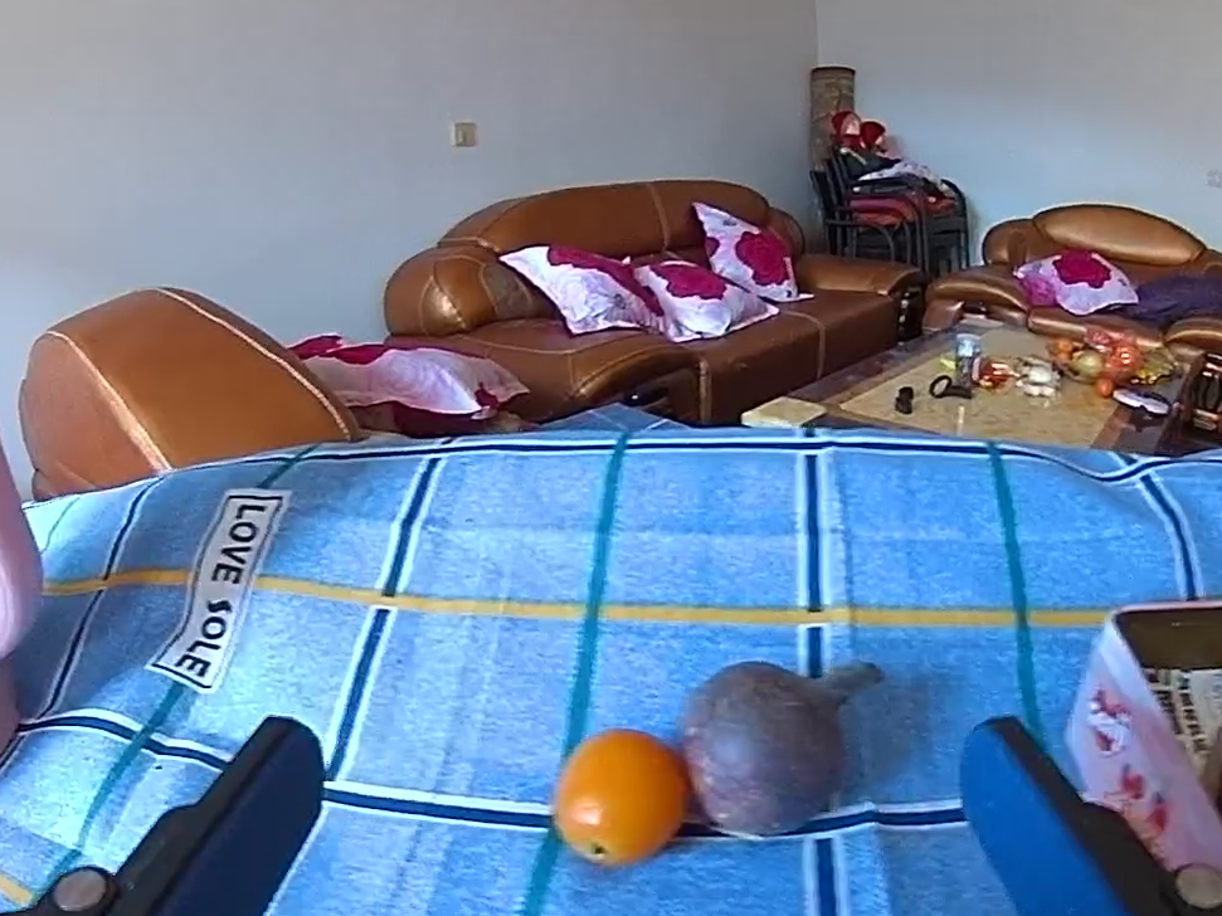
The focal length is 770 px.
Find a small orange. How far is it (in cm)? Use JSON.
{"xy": [622, 788], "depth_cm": 19.2}
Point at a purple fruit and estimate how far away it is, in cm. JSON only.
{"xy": [762, 736], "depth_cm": 18.9}
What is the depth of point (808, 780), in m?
0.188
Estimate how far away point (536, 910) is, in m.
0.183
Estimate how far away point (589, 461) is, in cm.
31.0
